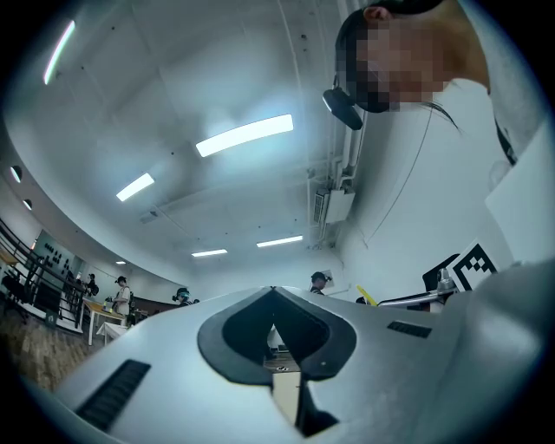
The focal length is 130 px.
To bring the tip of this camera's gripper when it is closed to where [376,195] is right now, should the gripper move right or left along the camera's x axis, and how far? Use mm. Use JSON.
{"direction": "right", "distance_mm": 1775}

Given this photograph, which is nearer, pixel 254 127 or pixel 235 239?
pixel 254 127

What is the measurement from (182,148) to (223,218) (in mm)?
1999

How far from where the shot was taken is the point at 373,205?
213.4 centimetres

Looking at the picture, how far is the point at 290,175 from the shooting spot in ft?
8.727

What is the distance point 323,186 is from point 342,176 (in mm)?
791

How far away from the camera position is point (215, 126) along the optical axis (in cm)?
184.4

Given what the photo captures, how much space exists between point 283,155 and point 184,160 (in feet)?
6.620

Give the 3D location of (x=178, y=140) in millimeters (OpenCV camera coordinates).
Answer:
(-1851, -1529, 1869)

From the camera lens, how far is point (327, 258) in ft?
14.732

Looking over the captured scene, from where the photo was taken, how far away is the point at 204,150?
1.416 meters

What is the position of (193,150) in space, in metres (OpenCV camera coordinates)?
(-1.599, -1.368, 2.087)

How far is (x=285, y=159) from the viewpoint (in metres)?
2.460

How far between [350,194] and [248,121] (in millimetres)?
2307

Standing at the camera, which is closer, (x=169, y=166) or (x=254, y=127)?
(x=254, y=127)

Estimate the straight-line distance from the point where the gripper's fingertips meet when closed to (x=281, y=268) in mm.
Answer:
4807

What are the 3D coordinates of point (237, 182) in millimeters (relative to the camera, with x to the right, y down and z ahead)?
(-840, -823, 2639)

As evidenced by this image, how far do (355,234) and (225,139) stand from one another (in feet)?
10.983

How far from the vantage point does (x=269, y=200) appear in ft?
10.443

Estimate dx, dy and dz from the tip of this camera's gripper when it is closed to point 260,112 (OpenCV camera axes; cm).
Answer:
(-27.7, -185.5, 166.8)

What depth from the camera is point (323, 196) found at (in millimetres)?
2423

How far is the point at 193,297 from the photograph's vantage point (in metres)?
4.393

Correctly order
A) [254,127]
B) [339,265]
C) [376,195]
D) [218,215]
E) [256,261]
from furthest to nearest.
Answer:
[256,261], [339,265], [218,215], [376,195], [254,127]

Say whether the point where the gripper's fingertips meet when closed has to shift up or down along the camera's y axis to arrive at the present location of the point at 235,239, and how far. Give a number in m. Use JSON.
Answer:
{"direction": "down", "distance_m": 0.576}

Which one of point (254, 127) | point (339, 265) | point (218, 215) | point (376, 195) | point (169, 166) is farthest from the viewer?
point (339, 265)

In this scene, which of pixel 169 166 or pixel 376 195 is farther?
pixel 169 166

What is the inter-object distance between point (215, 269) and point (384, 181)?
19.655ft
